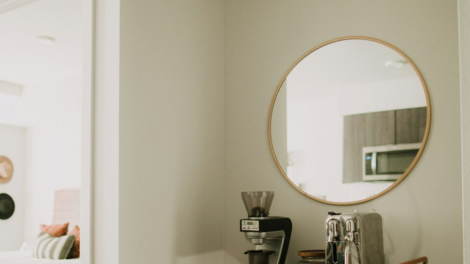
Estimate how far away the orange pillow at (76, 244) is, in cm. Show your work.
Edges: (75, 225), (74, 258)
Real span ≈ 34.3 cm
Span in the image = sqrt((75 - 74)^2 + (258 - 225)^2) = 33 px
Focal length ≈ 510 px
Depth = focal length * real span / span in the image = 510 * 34.3 / 33 = 530.1 cm
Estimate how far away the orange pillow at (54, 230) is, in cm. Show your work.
Edges: (40, 231), (68, 229)
Real span ≈ 31.0 cm
Span in the image = sqrt((68 - 40)^2 + (231 - 229)^2) = 28 px
Depth = focal length * real span / span in the image = 510 * 31.0 / 28 = 564.6 cm
